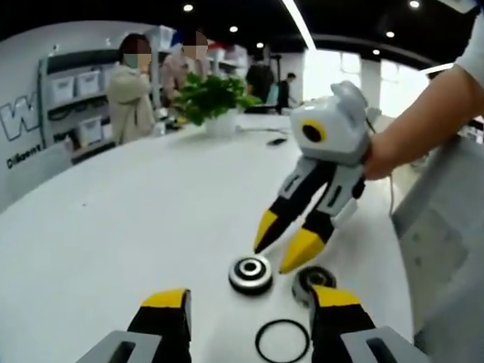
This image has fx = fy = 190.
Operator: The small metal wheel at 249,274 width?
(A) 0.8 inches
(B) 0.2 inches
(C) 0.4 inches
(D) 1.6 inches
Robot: (D) 1.6 inches
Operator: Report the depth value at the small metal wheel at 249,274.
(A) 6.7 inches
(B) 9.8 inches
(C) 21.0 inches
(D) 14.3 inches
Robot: (A) 6.7 inches
